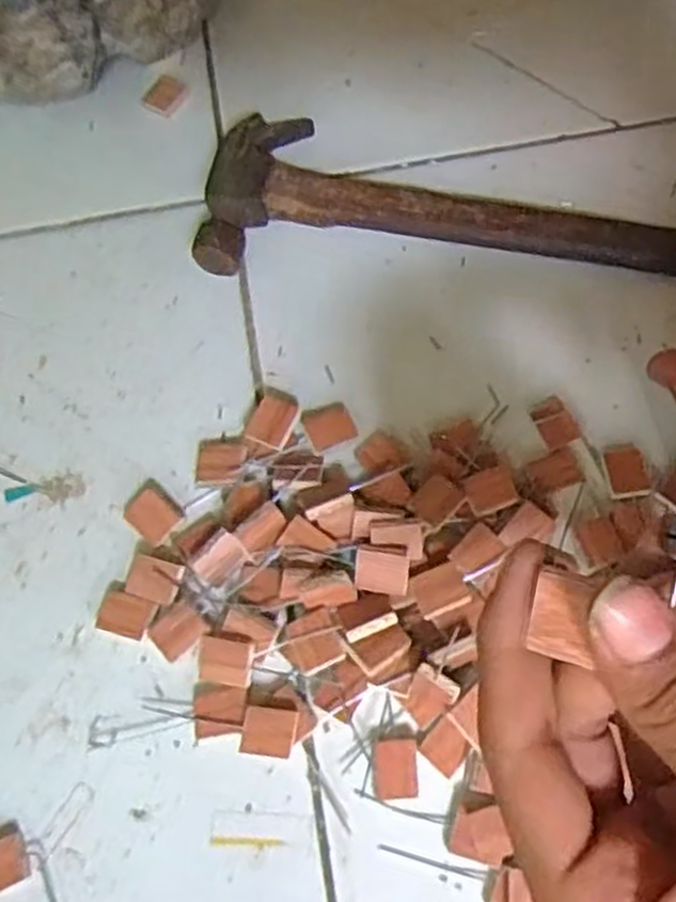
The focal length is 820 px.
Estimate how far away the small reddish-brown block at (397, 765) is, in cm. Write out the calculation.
Edges: (395, 737), (395, 801)
Real size ≈ 2.8 cm
Size in the image = 801 - 737 = 64 px
Depth = focal length · real size / size in the image = 820 · 2.8 / 64 = 35.9 cm
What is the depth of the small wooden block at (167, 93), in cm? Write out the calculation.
Edges: (179, 79), (153, 112)
Real size ≈ 2.6 cm
Size in the image = √((179 - 153)² + (112 - 79)²) = 42 px
Depth = focal length · real size / size in the image = 820 · 2.6 / 42 = 50.8 cm
